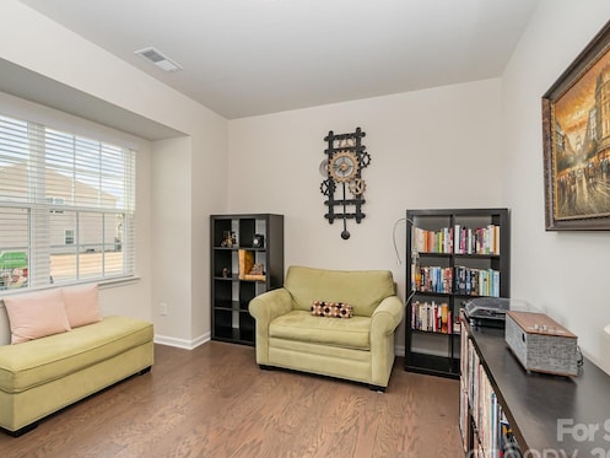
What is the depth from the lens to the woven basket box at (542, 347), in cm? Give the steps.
Opposite edges: (504, 340), (577, 340)
Actual span across the view ≈ 26.9 cm
Span in pixels = 577 − 504 = 73 px
Focal length ≈ 340 px
Depth = focal length × actual span / span in pixels = 340 × 26.9 / 73 = 125.3 cm
